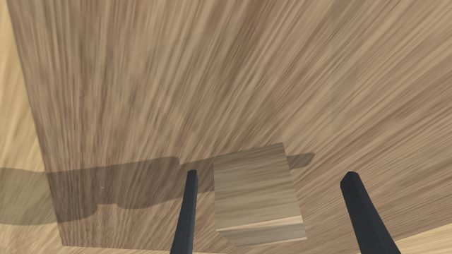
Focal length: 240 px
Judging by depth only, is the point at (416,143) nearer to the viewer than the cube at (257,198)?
No.
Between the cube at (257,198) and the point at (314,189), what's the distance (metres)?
Approximately 0.077 metres.
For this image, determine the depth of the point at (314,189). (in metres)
0.169 metres or so.
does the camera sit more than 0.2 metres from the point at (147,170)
No.
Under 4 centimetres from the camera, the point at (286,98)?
No.
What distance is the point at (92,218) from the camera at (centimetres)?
It's roughly 18.6 centimetres from the lens.
